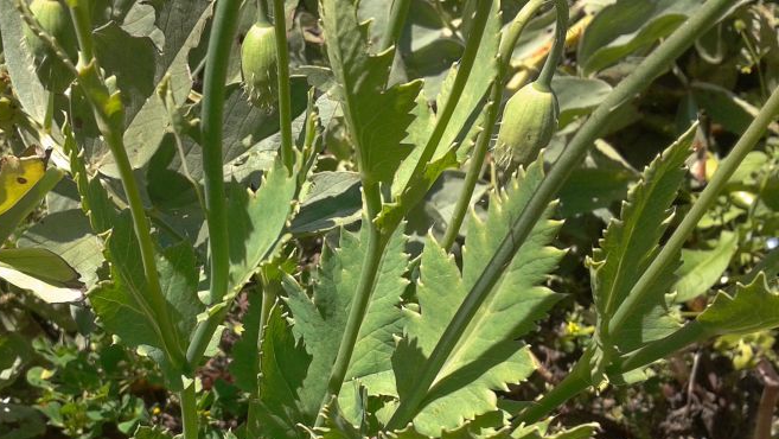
Range to the green serrated leaf at (490, 323)? Measure in cm. A rough figure will do. Number only. -> 82
How far do you reckon the bristly stem at (190, 424) is from the point at (385, 154)? Measure in cm. A rough figure will do. Number only. -> 20
Given 37 cm, is the nodding flower bud at (525, 127) nearer the camera than that? Yes or no? -> No.
Taking depth into account, what's the distance between the nodding flower bud at (525, 127) and the point at (306, 417)? Measure in cm. A rough figure will do. Number only. -> 21
How far apart, point to point, are the point at (508, 233) and the green serrated leaf at (490, 323)? Measure in cm. A rough figure will do. Number only. -> 6
